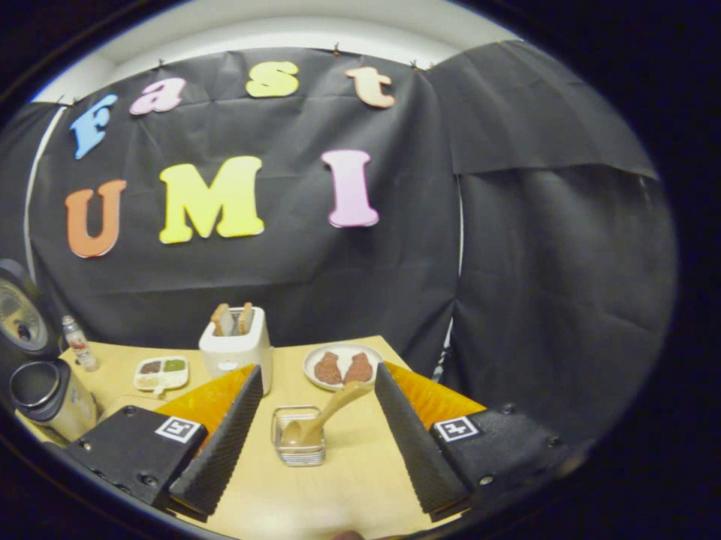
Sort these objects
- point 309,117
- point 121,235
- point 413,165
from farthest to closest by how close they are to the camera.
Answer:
point 413,165
point 309,117
point 121,235

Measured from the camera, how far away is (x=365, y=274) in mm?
817

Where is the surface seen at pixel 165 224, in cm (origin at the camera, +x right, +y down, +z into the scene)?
(-61.1, -17.4, 57.5)

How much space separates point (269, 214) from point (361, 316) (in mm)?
496

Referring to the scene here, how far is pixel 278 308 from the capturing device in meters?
0.73

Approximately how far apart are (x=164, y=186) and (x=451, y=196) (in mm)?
1059

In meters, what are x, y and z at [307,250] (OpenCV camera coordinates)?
(-0.163, -0.068, 0.738)

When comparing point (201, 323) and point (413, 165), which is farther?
point (413, 165)

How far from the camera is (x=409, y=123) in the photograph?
80.7cm

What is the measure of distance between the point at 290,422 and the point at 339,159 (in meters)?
0.82

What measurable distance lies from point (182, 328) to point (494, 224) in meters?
1.16

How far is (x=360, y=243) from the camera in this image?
797mm

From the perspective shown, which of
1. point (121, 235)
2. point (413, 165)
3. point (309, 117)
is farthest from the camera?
point (413, 165)

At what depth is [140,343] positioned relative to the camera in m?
0.54

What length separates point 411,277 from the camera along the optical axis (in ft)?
2.88

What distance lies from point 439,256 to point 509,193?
1.301ft

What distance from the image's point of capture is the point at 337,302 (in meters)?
0.80

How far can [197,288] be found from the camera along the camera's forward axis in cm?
62.8

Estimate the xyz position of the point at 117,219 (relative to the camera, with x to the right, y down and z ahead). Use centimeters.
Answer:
(-78.8, -20.7, 47.5)

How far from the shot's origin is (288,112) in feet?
2.20

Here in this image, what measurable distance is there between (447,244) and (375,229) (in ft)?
1.03

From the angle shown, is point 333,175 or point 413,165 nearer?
point 333,175
